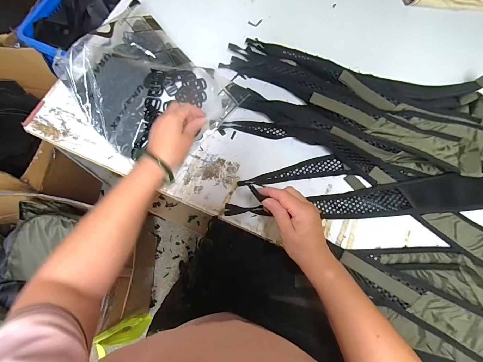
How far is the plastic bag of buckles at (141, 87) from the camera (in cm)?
52.4
